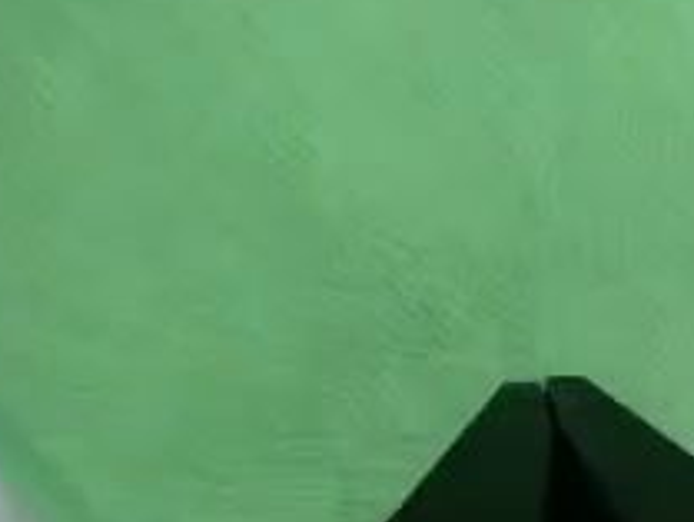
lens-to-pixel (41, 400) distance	5.8 in
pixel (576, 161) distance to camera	6.8 in
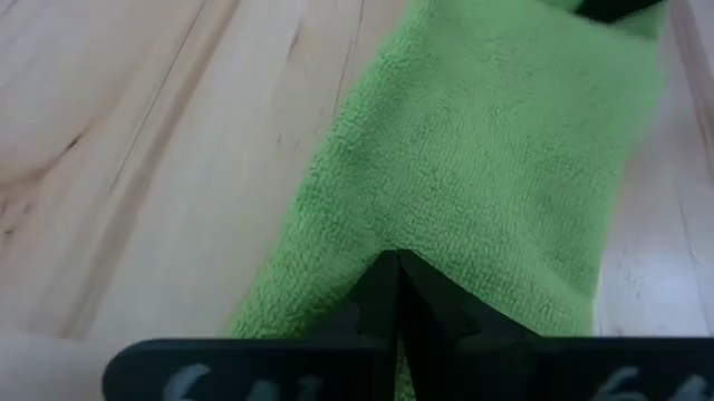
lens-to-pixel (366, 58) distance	5.0 in
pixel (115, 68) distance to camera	4.1 in
